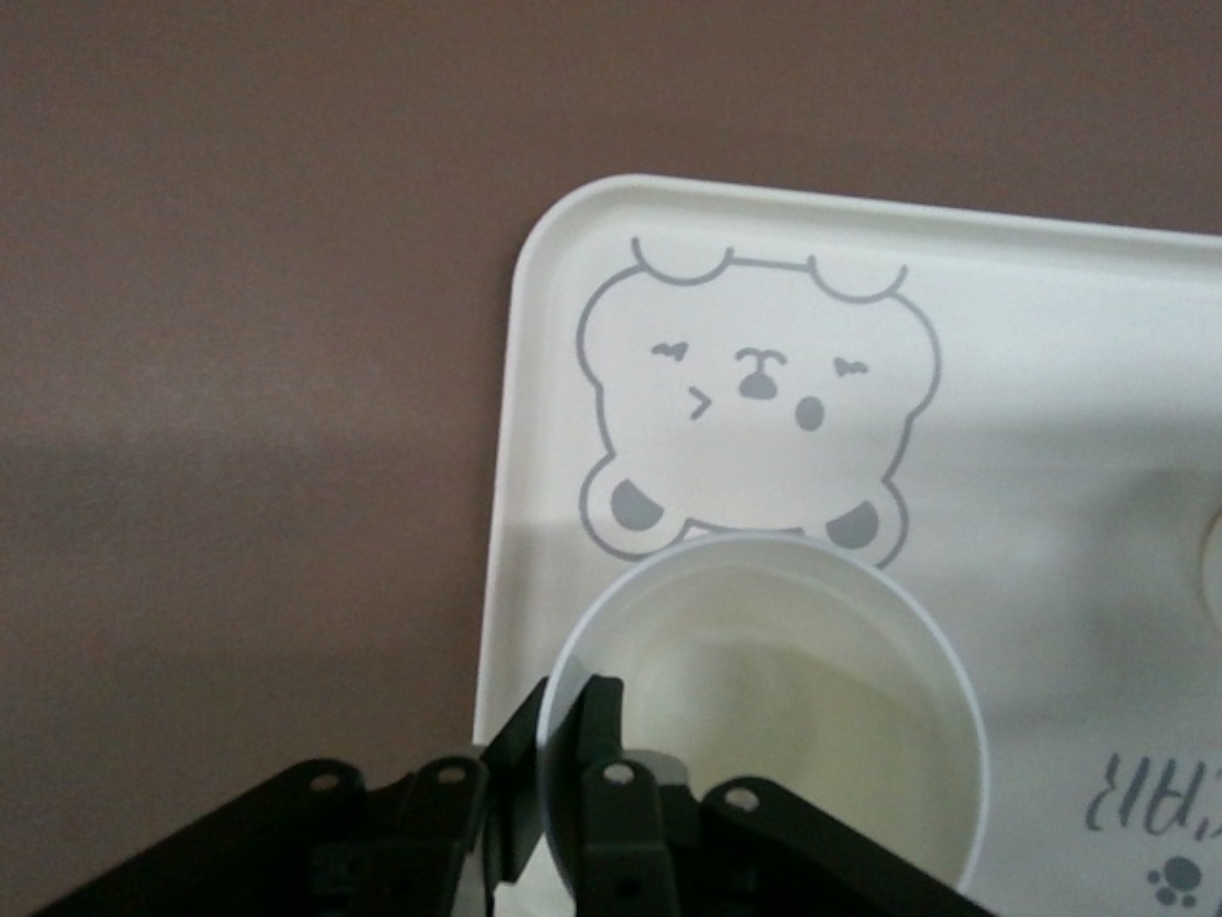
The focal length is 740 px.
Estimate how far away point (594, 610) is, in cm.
14.6
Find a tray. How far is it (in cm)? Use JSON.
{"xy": [974, 400], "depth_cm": 21.1}
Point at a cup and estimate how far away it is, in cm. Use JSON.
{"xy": [770, 658], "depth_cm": 19.7}
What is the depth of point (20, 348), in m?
0.21
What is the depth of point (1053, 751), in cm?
21.5
